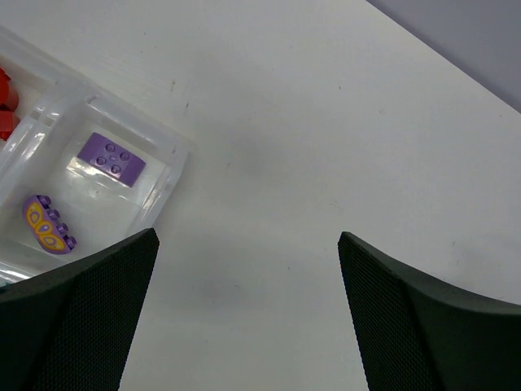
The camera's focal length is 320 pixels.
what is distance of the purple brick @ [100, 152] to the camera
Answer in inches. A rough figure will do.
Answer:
13 in.
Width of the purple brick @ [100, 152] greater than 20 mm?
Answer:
Yep.
